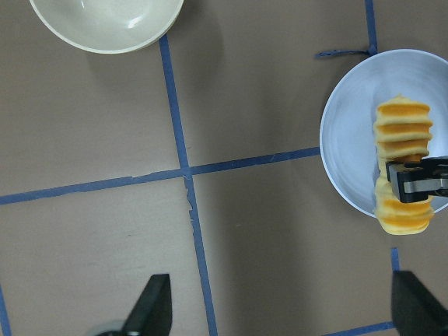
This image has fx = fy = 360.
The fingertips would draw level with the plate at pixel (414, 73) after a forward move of 12.0 in.
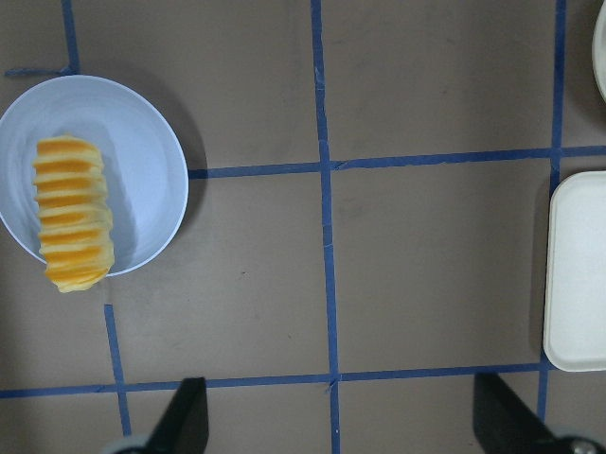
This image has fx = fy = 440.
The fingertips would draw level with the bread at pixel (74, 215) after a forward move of 10.3 in.
